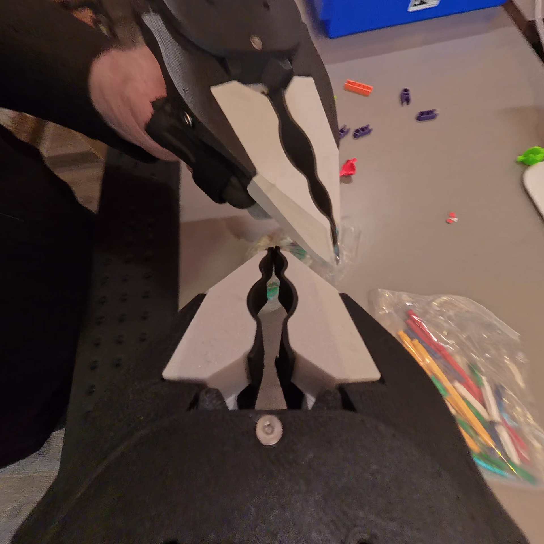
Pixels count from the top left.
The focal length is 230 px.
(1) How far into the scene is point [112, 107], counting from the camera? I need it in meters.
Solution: Point [112, 107] sits 0.147 m from the camera.
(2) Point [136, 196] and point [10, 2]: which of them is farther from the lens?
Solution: Between point [10, 2] and point [136, 196], the one that lies farther from the camera is point [136, 196].
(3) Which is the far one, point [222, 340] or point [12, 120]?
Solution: Of point [222, 340] and point [12, 120], the camera is farther from point [12, 120].
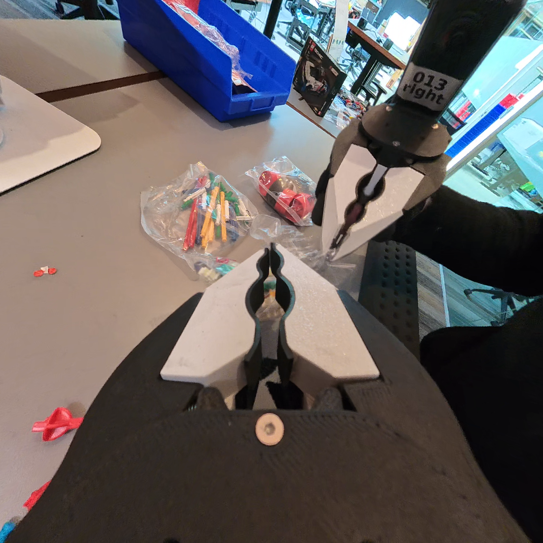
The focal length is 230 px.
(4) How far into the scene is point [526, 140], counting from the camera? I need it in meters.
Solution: Point [526, 140] sits 2.538 m from the camera.
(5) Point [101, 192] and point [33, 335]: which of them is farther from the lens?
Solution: Between point [33, 335] and point [101, 192], the one that lies farther from the camera is point [101, 192].
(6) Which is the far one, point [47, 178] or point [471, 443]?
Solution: Of point [47, 178] and point [471, 443], the camera is farther from point [47, 178].
